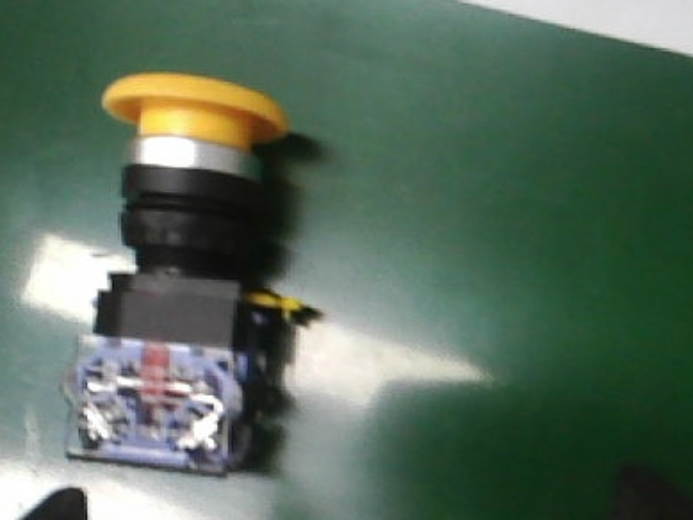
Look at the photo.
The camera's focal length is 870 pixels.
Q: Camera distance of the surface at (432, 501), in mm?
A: ~191 millimetres.
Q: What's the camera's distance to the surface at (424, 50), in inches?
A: ~8 inches.
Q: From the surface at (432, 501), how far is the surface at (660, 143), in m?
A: ~0.09 metres.
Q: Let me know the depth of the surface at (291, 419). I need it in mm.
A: ~199 millimetres.
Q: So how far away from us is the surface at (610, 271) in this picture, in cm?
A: ~19 centimetres.
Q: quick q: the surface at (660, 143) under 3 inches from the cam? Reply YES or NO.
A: NO.
